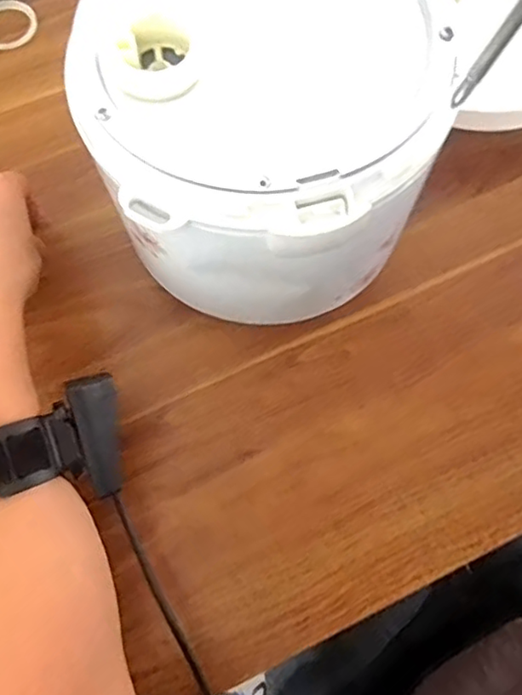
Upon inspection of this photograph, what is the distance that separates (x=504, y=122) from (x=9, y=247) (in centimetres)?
35.9

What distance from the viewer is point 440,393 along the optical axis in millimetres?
434

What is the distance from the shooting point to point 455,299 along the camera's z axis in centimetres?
44.9

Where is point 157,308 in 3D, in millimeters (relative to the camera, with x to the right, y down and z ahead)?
(-77, -30, 450)

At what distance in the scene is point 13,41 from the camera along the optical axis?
1.721 ft

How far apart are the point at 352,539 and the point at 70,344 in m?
0.23

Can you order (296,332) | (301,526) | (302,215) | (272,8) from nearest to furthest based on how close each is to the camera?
(302,215)
(272,8)
(301,526)
(296,332)

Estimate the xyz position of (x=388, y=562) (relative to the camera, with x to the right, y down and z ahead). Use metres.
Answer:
(0.081, 0.135, 0.403)

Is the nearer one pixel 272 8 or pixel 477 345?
pixel 272 8

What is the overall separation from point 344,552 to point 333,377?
0.373 feet

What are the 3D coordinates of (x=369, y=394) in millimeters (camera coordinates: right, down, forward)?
(76, 31, 432)

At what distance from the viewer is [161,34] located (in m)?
0.30

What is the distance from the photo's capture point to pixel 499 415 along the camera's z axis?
430 millimetres

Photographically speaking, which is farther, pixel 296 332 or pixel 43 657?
pixel 296 332

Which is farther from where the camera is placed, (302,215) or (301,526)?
(301,526)

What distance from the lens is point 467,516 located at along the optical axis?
0.41 m

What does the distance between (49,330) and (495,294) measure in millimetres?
328

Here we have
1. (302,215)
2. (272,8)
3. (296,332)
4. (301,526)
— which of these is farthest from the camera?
(296,332)

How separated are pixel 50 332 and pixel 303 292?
0.642ft

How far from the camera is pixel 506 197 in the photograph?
1.568 feet

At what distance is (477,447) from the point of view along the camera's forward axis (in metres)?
0.42

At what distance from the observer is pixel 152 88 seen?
11.32 inches

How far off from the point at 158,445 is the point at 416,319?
0.674 ft
